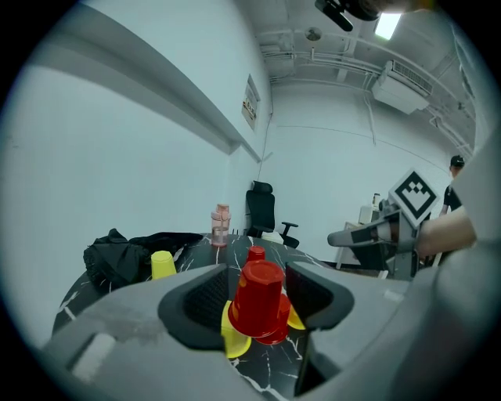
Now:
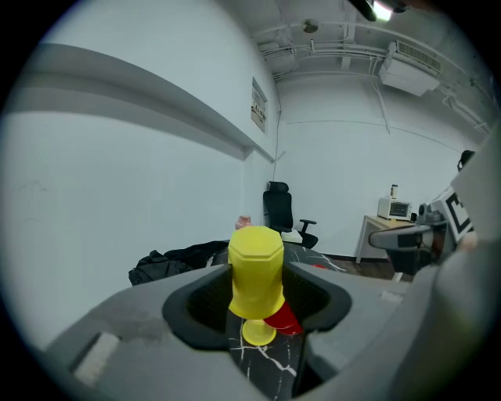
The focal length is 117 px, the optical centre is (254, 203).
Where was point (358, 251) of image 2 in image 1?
[338, 256]
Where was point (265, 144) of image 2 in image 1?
[253, 142]
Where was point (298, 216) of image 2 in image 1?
[280, 218]
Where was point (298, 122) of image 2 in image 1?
[288, 126]
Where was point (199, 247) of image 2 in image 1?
[167, 234]
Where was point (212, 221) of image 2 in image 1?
[189, 213]
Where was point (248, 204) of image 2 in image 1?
[229, 199]
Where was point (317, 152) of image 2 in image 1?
[303, 156]
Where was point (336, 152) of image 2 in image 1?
[322, 158]
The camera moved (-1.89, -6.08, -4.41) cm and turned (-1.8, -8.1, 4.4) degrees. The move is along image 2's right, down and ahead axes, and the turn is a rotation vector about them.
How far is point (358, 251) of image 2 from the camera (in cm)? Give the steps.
In image 1: (338, 256)
Lens distortion: too large to triangulate
Depth: about 138.6 cm
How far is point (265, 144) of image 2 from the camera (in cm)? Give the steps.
In image 1: (253, 142)
Lens distortion: small
With the camera's turn undone = (253, 142) rotated by (1.8, 8.1, -4.4) degrees = (265, 136)
Disparity in y = 136 - 144 = -8 px, too small to triangulate
Depth: about 130.1 cm
